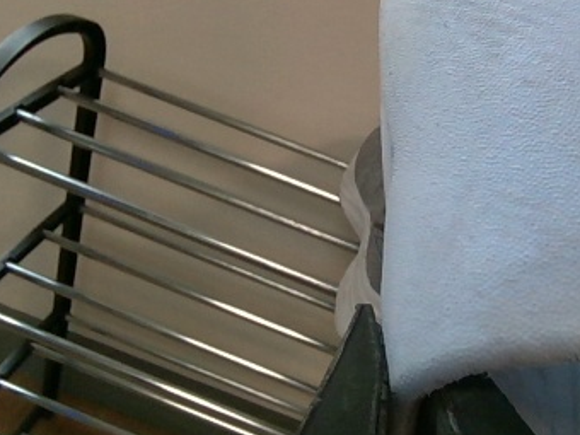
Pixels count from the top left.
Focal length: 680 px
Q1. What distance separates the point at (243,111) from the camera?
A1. 56.2 cm.

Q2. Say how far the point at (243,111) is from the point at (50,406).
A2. 42.2 cm.

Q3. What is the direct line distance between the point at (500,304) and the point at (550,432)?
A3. 5.1 cm.

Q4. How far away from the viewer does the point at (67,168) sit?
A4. 67.1 cm.

